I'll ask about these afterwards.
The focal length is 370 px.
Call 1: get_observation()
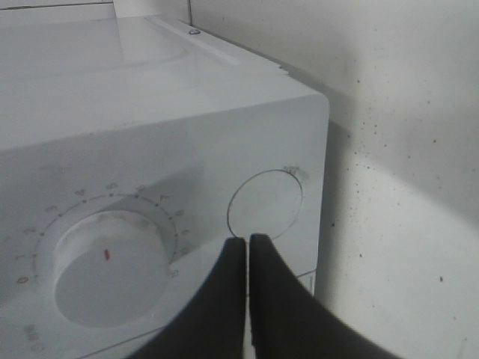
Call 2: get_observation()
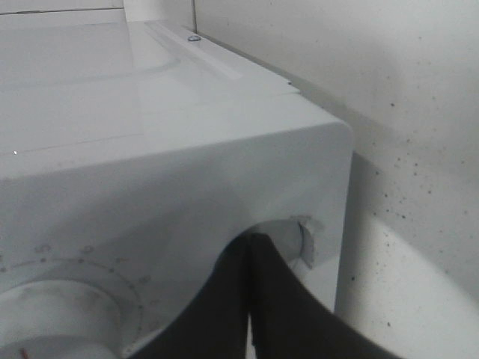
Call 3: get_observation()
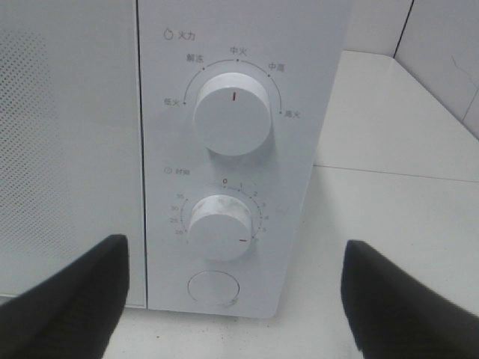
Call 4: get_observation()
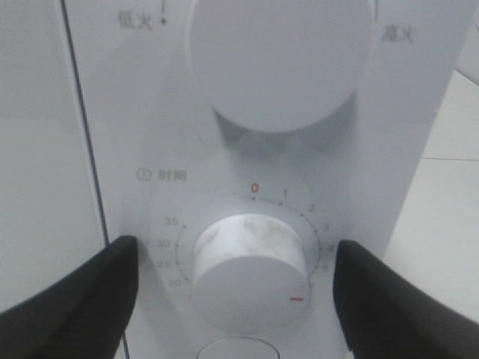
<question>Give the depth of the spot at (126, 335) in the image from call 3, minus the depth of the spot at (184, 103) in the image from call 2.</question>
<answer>14.4 cm</answer>
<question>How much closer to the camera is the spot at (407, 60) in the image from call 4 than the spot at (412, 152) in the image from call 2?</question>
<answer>2.3 cm</answer>
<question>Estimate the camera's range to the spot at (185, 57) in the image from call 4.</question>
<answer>~8.7 cm</answer>
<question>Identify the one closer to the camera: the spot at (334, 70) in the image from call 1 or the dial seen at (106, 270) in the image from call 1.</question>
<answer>the dial seen at (106, 270) in the image from call 1</answer>
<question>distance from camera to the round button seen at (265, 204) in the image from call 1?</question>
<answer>~15.0 cm</answer>
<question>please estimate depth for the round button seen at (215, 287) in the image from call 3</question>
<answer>~25.4 cm</answer>
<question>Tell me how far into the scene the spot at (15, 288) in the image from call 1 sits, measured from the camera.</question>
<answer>~12.5 cm</answer>
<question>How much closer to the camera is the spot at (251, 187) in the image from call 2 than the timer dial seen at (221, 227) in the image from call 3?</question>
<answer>10.1 cm</answer>
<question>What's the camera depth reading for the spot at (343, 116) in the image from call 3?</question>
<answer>~62.1 cm</answer>
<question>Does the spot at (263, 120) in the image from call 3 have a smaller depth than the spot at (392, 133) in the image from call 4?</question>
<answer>no</answer>
